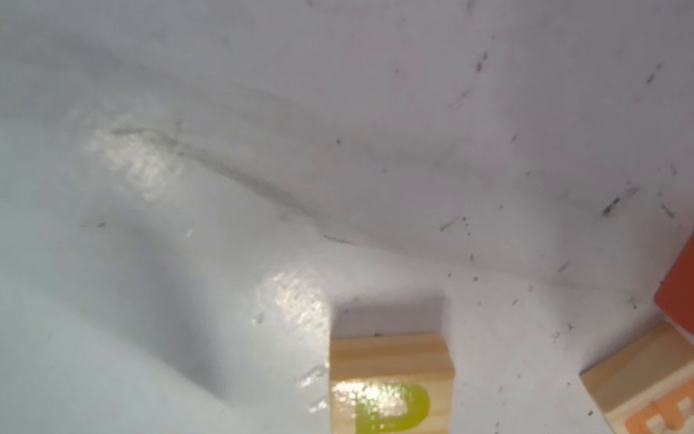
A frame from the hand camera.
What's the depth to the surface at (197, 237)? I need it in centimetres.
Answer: 9.4cm, roughly.
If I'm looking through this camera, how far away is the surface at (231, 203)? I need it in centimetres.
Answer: 9.1cm.
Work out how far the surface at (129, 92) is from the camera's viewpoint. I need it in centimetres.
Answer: 8.3cm from the camera.
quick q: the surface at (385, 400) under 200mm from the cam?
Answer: Yes.
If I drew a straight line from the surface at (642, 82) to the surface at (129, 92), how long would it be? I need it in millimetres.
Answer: ~104mm
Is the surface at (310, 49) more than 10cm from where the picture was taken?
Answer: No.
